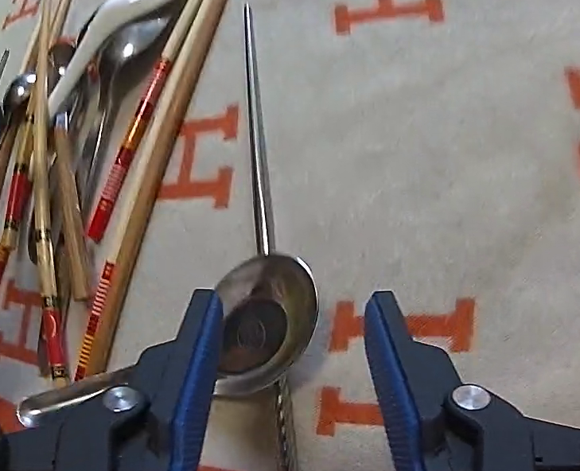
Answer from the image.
The spot at pixel (72, 364) is at a depth of one hundred ninety-seven millimetres.
Comparing the spot at pixel (183, 199) and the spot at pixel (526, 24), the more distant object is the spot at pixel (183, 199).
The vector from the spot at pixel (72, 364) to the spot at pixel (145, 209) has a length of seventy-eight millimetres.
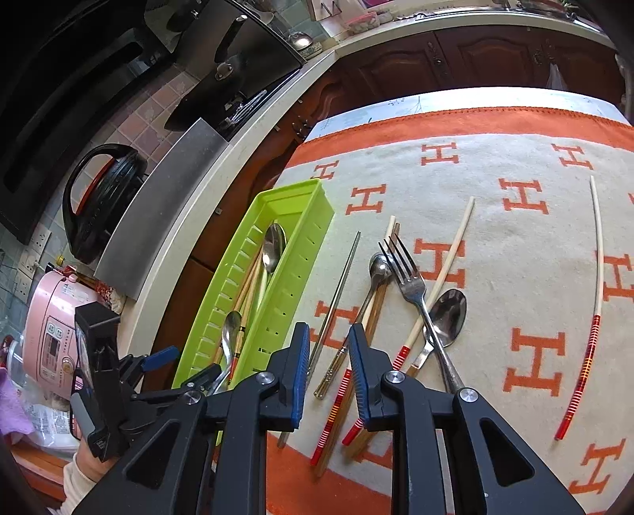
The spot at pixel (433, 77) is at a depth of five hundred sixty-eight millimetres.
Comparing the spot at pixel (327, 279) and the spot at pixel (287, 398), the more distant object is the spot at pixel (327, 279).
The vector from the spot at pixel (433, 77) to the spot at pixel (327, 279) has a length of eight hundred twenty-two millimetres.
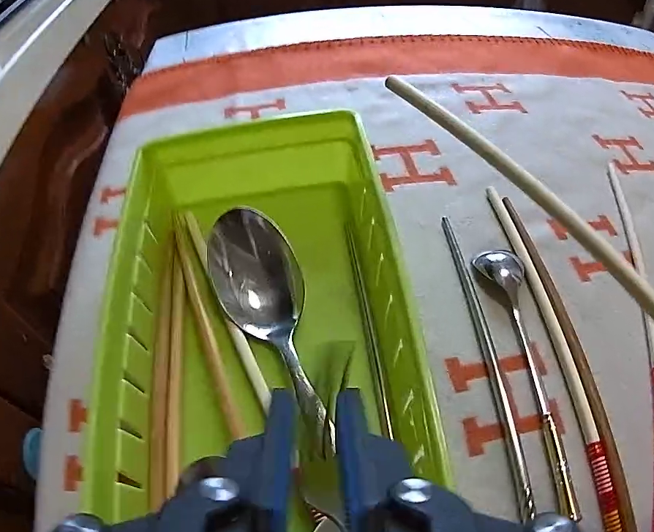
The spot at pixel (71, 165) is at a depth of three hundred forty-seven millimetres.
Comparing the spot at pixel (502, 284) and the spot at pixel (563, 527), the more distant object is the spot at pixel (502, 284).
The vector from the spot at pixel (350, 417) to the spot at pixel (563, 527) has a length of fifty-eight millimetres.
